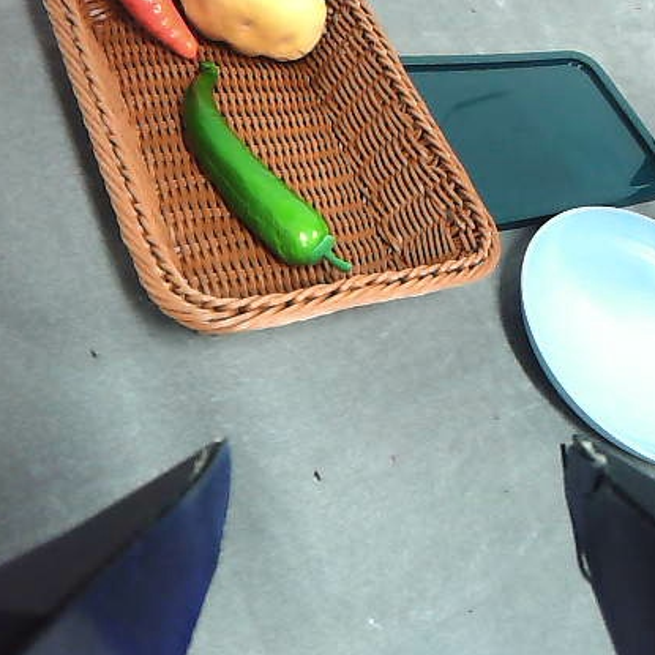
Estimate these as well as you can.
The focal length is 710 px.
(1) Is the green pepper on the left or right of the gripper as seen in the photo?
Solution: left
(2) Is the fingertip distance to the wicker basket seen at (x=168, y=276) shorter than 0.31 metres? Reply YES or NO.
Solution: YES
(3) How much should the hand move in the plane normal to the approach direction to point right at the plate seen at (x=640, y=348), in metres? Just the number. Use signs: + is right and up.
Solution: (0.163, -0.119)
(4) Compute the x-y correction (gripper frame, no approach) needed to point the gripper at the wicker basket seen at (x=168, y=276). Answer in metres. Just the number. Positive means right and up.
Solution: (-0.101, -0.022)
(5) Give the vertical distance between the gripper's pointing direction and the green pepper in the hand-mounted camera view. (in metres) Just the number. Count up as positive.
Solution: 0.003
